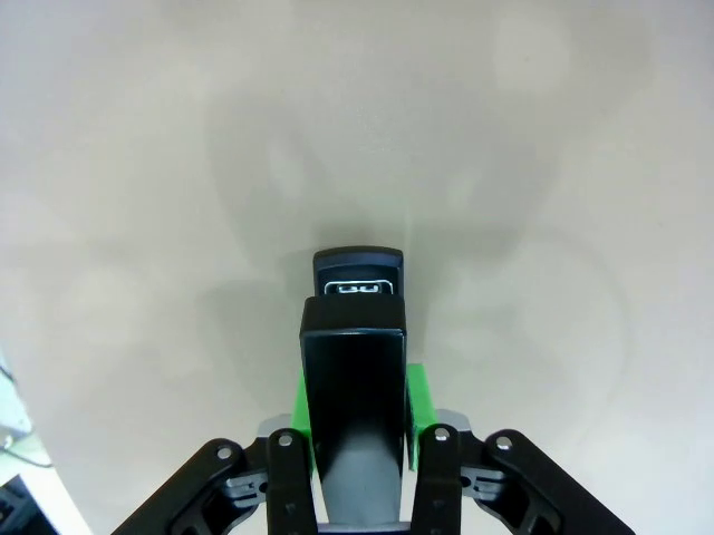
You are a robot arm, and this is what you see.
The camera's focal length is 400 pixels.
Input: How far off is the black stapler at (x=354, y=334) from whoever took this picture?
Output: 10.7 cm.
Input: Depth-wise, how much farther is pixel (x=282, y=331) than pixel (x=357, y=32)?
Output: 3.7 cm.
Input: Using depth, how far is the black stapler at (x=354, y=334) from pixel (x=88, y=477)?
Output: 24.9 cm.
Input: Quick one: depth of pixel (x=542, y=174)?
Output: 15.0 cm.
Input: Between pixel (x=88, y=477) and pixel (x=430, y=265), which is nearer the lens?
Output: Pixel (x=430, y=265).
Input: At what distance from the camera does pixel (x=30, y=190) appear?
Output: 15.9 cm.
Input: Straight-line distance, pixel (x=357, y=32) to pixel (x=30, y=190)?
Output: 17.9 cm.
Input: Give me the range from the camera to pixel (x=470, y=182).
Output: 15.3 cm.
